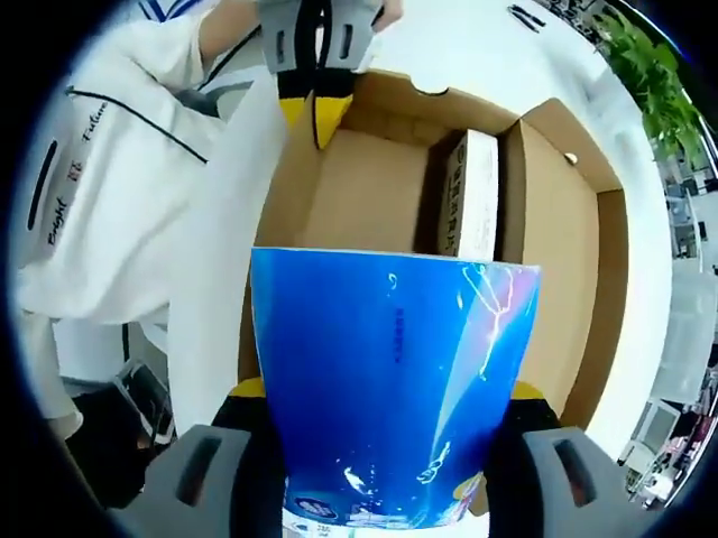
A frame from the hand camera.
What's the camera depth reading for the point at (445, 144)? Answer in cm.
=> 19
Length of the straight line joining the point at (465, 285) and the point at (445, 144)? Answer in cm.
=> 19
Which has the larger distance to the camera, the point at (526, 216) or the point at (465, 285)?
=> point at (526, 216)
Of the point at (465, 173) and the point at (469, 461), which one is farther from the camera?
=> point at (465, 173)
The point at (302, 351) is how far from the camera? Answer in cm.
=> 6
camera to the point at (525, 317) distance pls
Answer in cm.
=> 6
